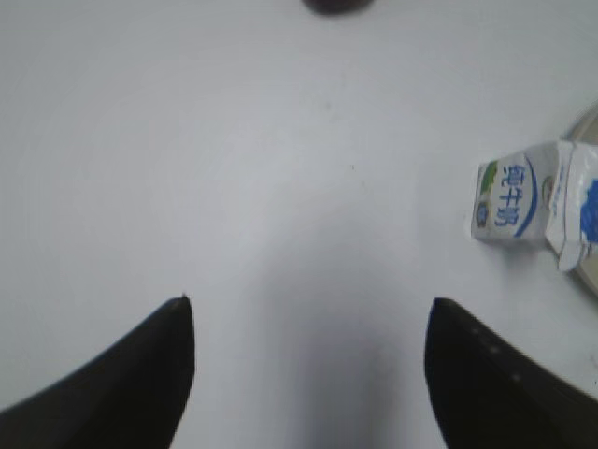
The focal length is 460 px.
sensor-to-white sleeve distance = White sleeve not visible
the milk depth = 12.3 inches
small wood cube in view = Nope
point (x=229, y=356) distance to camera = 14.6 inches
